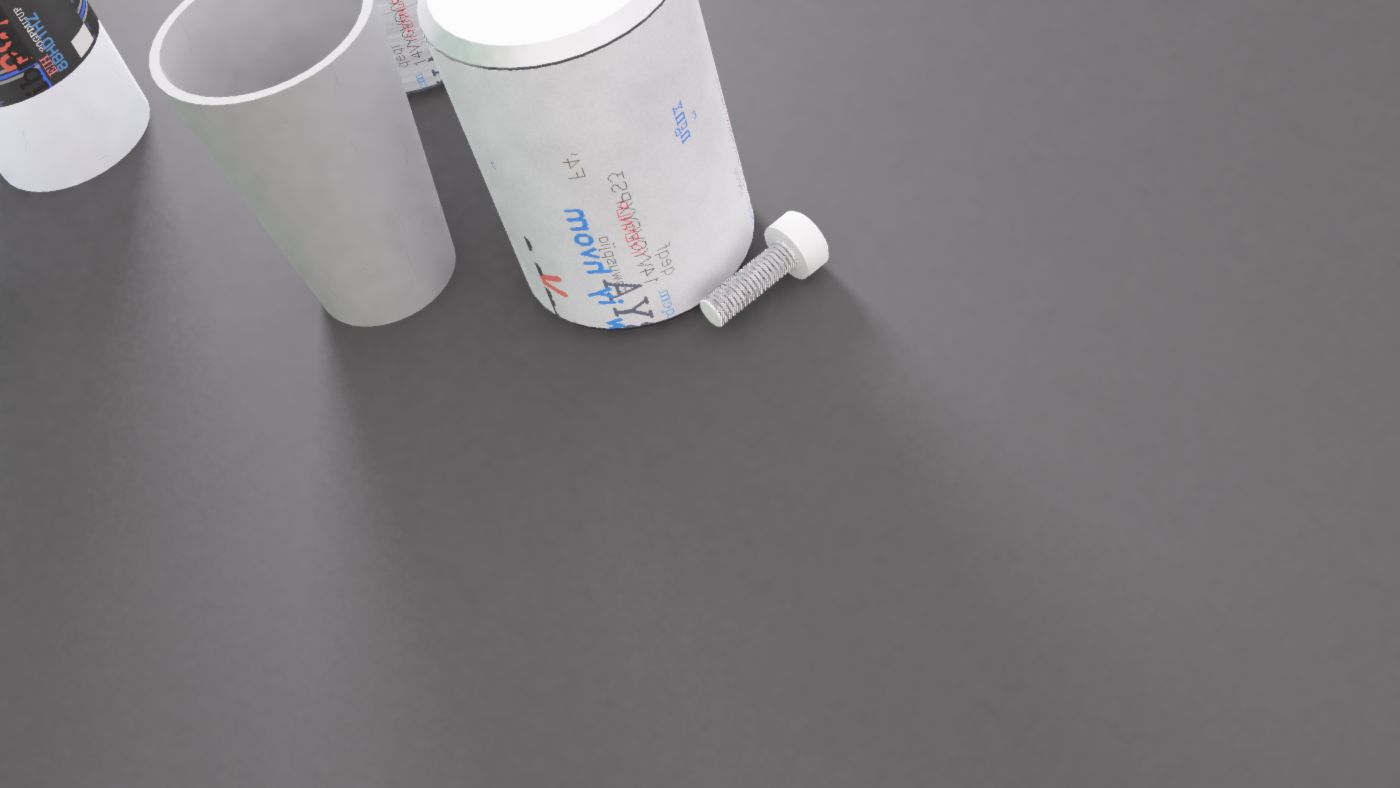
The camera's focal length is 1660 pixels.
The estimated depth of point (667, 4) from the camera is 43cm.
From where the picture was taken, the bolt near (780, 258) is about 49cm away.
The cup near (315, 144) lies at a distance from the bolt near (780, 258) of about 14cm.
